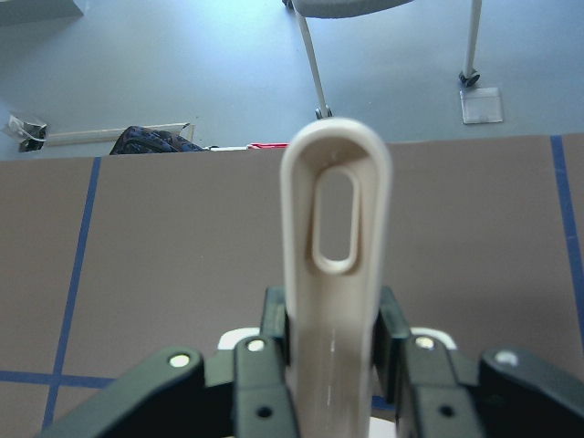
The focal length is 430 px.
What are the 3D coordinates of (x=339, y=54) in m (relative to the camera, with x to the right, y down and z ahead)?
(0.128, -0.513, 1.341)

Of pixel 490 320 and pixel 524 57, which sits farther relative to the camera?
pixel 524 57

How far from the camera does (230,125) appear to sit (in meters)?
1.35

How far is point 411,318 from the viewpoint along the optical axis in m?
0.36

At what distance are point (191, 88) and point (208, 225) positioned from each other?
1.13 m

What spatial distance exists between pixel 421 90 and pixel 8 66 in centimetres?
155.6

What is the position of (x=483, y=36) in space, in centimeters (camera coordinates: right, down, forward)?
(55.1, -54.4, 127.6)

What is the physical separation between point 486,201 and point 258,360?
1.099ft

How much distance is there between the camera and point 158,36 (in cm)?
154.4

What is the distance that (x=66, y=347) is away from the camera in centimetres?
41.7

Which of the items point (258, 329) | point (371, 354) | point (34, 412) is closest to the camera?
point (258, 329)

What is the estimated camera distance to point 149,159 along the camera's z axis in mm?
468

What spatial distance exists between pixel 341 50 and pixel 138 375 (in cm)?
137.6

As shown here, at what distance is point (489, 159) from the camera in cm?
39.3

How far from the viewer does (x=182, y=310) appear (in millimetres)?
406

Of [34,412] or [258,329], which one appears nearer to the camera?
[258,329]

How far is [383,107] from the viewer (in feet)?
4.11

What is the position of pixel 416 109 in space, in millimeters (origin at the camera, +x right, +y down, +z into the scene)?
(339, -313, 1233)

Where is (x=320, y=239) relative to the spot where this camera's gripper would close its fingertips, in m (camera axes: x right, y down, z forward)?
(0.008, -0.018, 0.234)

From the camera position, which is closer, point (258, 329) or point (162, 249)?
point (258, 329)

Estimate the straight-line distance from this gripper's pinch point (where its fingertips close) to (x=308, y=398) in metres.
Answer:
0.03

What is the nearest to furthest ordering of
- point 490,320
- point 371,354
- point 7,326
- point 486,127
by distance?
point 371,354, point 490,320, point 7,326, point 486,127

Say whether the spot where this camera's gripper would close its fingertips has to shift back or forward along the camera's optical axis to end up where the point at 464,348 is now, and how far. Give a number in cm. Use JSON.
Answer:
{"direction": "forward", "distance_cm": 19.1}

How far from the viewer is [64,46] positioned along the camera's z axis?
1.63 meters

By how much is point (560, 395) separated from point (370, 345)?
0.06 meters

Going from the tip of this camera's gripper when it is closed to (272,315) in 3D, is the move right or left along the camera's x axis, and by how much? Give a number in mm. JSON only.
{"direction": "left", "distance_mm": 20}

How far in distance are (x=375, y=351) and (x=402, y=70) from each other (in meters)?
1.27
